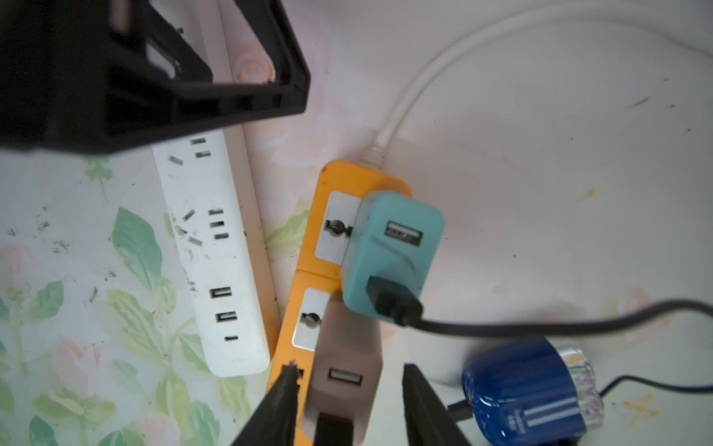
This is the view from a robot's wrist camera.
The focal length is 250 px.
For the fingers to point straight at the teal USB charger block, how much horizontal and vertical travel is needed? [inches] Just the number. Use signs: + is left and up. [-0.7, +1.8]
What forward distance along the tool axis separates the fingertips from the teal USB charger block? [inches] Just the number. 0.9
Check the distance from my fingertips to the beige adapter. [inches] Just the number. 0.3
